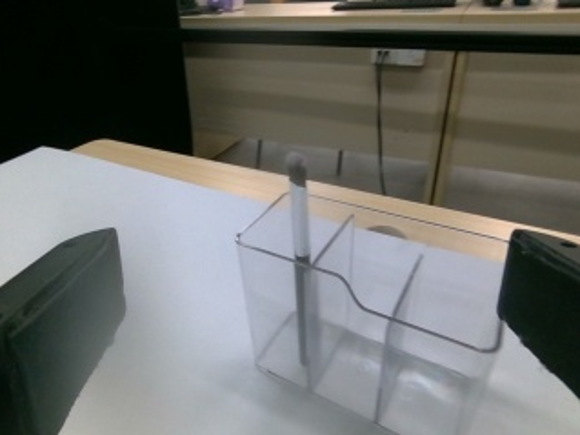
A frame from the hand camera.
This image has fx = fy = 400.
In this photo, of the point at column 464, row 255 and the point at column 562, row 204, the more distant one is the point at column 562, row 204.
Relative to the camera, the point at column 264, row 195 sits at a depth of 48.9cm.
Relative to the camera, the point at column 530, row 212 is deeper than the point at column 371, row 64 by 26.3cm.
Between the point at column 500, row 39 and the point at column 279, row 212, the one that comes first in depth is the point at column 279, row 212.
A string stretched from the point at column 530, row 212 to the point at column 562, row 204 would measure 15.4cm.
